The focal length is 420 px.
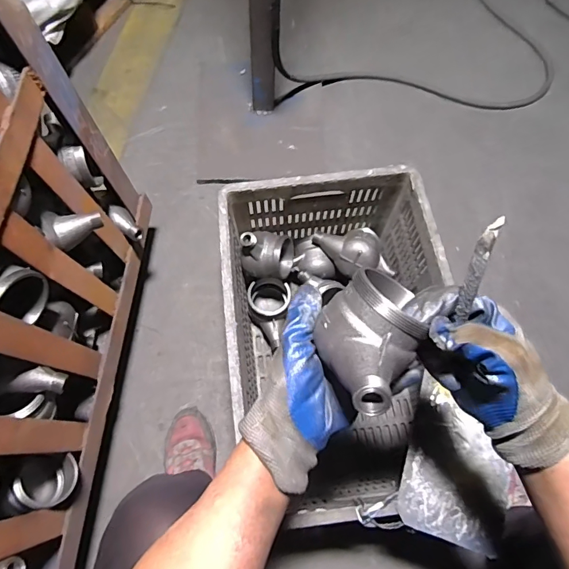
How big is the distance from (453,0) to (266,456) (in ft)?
4.399

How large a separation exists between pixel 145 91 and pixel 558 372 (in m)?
1.110

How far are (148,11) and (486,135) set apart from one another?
0.950 meters

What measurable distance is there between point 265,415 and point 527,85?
1.133m

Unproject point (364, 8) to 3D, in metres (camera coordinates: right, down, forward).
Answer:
(0.220, -0.766, 1.166)

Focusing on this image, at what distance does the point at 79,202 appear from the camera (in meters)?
0.575

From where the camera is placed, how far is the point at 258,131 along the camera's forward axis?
3.258ft

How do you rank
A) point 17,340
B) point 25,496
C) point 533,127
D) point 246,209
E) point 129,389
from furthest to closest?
point 533,127, point 129,389, point 246,209, point 25,496, point 17,340

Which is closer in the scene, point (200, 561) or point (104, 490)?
point (200, 561)

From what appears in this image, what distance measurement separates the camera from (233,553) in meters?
0.297

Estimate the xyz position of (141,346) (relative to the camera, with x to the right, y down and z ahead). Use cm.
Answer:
(-28.6, 12.3, 84.1)

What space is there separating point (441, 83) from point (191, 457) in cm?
103.7

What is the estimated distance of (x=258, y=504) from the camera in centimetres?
31.4

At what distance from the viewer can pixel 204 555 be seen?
298 mm

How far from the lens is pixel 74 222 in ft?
1.815

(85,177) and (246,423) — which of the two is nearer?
(246,423)

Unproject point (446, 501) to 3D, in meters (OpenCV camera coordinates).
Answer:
(0.184, 0.247, 0.497)

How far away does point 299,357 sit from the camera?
0.343 m

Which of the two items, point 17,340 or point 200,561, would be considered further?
point 17,340

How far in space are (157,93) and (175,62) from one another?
0.334 ft

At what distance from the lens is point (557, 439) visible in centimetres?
30.2

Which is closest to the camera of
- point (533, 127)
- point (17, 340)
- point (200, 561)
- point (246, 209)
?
point (200, 561)

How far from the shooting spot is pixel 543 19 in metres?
1.191
